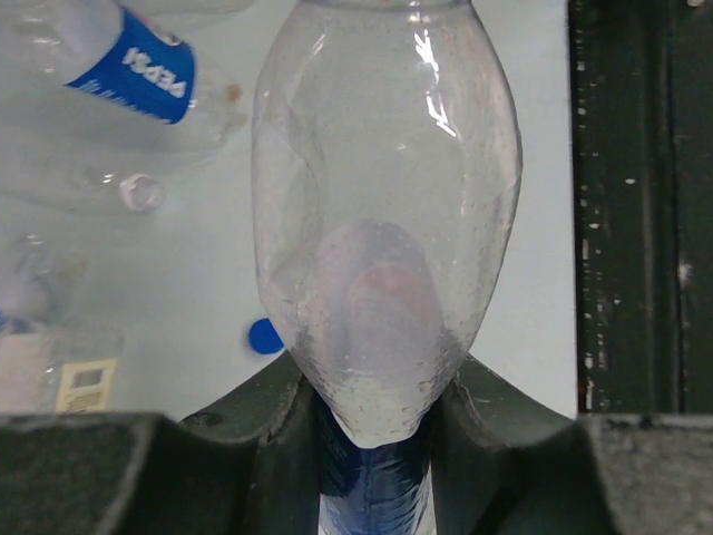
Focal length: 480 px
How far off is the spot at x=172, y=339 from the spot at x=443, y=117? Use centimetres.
About 42.3 cm apart.
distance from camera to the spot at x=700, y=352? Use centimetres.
Depth: 29.6 cm.
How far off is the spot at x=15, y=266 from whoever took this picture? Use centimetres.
About 46.1 cm.
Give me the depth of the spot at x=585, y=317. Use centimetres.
Depth: 32.6 cm.
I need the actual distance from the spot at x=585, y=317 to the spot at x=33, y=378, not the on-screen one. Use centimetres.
It comes to 44.5 cm.
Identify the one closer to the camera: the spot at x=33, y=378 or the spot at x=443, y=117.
Pretty sure it's the spot at x=443, y=117.
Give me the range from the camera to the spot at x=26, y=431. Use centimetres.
3.5 cm from the camera.
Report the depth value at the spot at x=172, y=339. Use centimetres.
It's 44.2 cm away.
